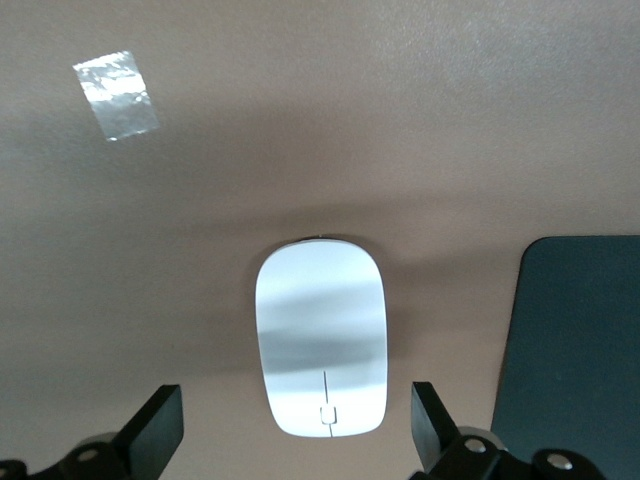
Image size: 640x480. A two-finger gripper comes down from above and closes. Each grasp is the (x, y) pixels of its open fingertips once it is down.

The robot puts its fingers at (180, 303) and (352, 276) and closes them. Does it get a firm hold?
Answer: No

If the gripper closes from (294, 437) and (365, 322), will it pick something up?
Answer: No

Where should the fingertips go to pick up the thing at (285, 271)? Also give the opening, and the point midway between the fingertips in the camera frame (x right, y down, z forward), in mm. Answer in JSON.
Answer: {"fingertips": [[241, 349], [406, 337]], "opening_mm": 82, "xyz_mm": [0, 49, 193]}

